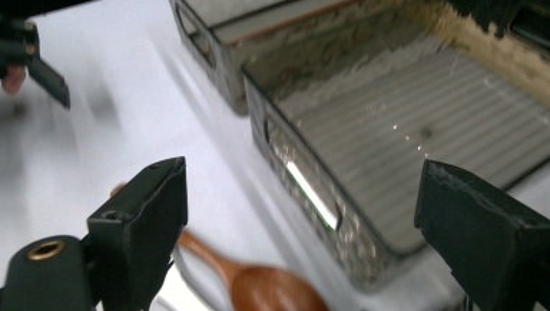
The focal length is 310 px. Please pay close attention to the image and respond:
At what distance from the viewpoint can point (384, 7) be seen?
0.883ft

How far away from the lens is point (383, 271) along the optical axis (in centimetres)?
15.2

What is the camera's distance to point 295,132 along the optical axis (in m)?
0.17

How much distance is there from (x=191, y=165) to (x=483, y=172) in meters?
0.23

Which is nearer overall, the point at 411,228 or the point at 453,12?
the point at 411,228

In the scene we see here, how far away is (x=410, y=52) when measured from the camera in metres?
0.30

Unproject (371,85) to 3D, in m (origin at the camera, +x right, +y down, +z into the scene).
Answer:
(0.093, -0.068, 0.301)

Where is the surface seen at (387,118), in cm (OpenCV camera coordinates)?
(9.9, -3.3, 27.5)

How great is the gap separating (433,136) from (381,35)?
9.6 cm

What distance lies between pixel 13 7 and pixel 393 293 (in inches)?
23.22

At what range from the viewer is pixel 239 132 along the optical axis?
272 mm

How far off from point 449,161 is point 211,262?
0.20 m

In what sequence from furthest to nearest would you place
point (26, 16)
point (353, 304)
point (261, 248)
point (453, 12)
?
point (26, 16) > point (453, 12) > point (261, 248) > point (353, 304)

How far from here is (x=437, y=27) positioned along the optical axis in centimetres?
30.1

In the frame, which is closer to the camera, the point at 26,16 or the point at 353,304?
the point at 353,304

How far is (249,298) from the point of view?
18.0 centimetres

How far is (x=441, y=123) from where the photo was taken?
269mm
